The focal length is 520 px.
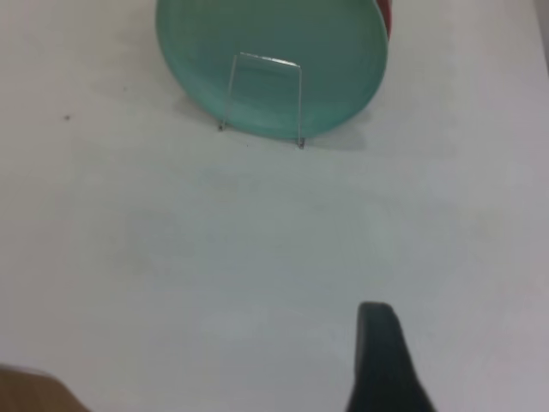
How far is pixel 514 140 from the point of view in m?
0.558

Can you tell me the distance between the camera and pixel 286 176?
0.512 m

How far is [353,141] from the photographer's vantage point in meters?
0.542

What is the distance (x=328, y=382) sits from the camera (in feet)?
1.361

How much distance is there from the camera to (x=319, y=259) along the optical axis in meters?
0.469

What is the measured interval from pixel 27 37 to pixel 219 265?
0.349 m

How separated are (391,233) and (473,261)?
77 mm

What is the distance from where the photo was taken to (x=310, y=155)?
20.78 inches

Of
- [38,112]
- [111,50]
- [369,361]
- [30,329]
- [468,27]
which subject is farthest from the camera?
[468,27]

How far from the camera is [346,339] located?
43.3cm

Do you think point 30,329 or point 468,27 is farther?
point 468,27

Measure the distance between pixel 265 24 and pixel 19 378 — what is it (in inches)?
14.69

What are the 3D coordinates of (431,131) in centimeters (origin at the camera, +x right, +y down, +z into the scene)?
(17.2, -8.3, 55.6)

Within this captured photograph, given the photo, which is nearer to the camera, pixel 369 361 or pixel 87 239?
pixel 369 361

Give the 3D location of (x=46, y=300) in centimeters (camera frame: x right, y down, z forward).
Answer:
(-18.3, 7.4, 43.1)

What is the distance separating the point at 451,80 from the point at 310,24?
0.199 metres

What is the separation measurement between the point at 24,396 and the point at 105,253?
12.6cm

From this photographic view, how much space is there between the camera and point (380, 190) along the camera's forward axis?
51.3 cm

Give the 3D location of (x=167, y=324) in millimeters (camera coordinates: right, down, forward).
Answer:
(-84, 93, 429)

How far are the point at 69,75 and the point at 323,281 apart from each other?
34.5 cm

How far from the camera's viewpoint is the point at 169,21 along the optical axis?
0.502m

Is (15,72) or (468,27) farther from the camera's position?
(468,27)

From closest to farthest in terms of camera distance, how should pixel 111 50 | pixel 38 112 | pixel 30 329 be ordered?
pixel 30 329
pixel 38 112
pixel 111 50
